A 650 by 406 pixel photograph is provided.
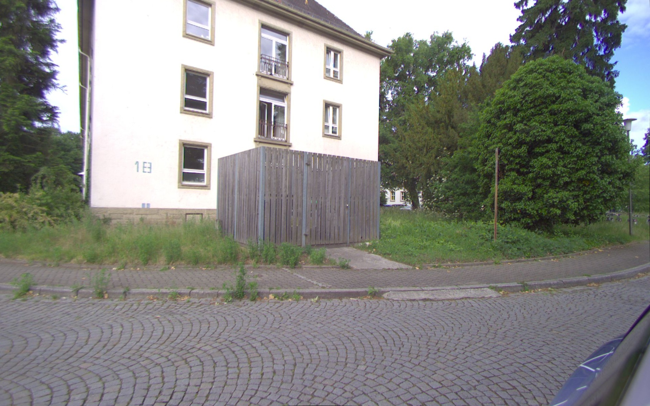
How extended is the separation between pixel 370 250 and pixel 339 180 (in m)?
2.09

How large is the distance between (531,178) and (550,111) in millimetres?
2360

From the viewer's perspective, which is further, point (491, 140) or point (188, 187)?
point (188, 187)

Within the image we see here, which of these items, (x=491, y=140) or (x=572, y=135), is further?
(x=491, y=140)

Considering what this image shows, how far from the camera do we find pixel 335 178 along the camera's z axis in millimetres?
9491

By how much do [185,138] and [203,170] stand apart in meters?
1.70

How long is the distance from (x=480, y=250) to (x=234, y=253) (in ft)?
20.5

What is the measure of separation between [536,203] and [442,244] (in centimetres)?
569

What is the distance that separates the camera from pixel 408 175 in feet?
84.9

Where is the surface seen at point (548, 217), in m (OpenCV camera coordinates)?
(8.70, 0.68, 12.80)

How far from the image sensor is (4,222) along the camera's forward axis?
958 centimetres

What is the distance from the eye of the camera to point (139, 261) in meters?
7.31

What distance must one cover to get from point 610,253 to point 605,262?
7.16 ft

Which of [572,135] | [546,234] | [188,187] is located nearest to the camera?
[546,234]

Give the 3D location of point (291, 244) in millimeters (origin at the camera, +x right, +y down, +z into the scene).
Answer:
(-750, 1119, 8651)

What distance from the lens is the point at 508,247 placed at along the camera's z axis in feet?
30.0

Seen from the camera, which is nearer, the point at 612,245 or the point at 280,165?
the point at 280,165

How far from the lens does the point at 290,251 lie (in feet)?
24.3

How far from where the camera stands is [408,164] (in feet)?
78.3

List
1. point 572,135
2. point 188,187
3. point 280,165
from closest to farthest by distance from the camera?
1. point 280,165
2. point 572,135
3. point 188,187

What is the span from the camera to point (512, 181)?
12.4 metres

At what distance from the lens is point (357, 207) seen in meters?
10.0

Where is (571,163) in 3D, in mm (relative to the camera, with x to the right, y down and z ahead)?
(8741, -1180, 11693)
